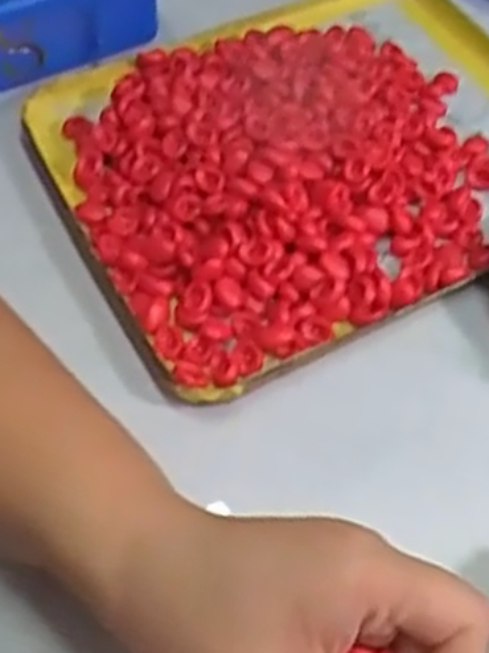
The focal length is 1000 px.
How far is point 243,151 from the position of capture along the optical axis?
0.47 metres

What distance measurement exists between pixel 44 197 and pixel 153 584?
0.753 ft

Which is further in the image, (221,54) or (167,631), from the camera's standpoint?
(221,54)

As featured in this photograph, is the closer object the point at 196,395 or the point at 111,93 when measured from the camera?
the point at 196,395

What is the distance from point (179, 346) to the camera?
1.397 feet

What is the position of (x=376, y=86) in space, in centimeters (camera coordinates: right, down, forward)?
(6.8, -12.4, 50.6)

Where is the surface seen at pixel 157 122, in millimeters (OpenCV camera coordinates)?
(-43, -100, 485)

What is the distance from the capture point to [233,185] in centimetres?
45.6

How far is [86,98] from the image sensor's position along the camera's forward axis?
0.52 m

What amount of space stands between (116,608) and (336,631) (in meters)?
0.07

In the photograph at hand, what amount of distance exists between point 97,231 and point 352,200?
11.9cm

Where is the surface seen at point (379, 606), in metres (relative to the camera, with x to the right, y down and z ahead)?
(0.039, 0.078, 0.297)

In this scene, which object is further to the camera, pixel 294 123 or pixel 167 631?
pixel 294 123

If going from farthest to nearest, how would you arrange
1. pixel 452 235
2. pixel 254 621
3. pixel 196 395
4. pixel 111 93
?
1. pixel 111 93
2. pixel 452 235
3. pixel 196 395
4. pixel 254 621

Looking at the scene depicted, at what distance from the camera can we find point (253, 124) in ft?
1.58

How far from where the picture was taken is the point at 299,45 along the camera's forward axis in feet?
1.71

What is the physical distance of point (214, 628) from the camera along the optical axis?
0.993 ft

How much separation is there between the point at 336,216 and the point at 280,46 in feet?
0.38

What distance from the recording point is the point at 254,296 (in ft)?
1.44

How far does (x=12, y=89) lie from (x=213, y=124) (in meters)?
0.12

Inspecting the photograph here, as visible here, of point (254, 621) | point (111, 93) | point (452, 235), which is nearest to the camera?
point (254, 621)

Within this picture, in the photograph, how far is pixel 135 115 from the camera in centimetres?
49.1

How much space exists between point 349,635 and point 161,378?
15.1 cm
